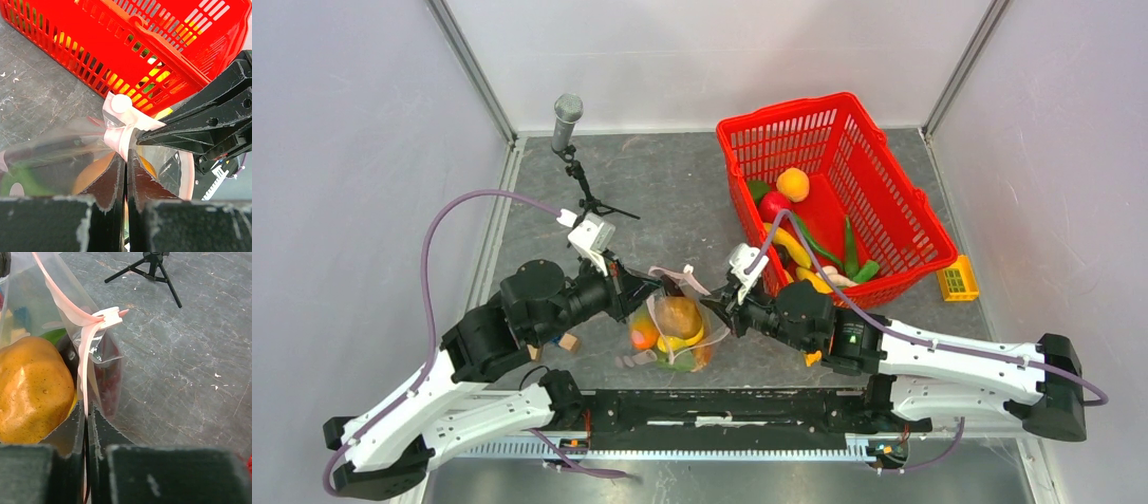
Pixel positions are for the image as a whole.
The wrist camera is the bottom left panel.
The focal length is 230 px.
Operator: Estimate the camera's range to point (224, 433).
Robot: 389 mm.
Operator: How far off is point (212, 384) from whoever took this picture?
Robot: 431 mm.
Operator: What's the distance from my viewpoint to point (34, 394)?
Robot: 142 mm.
Operator: If I'm looking through this camera, how far away is the white slider at (110, 314)?
Robot: 127 mm.
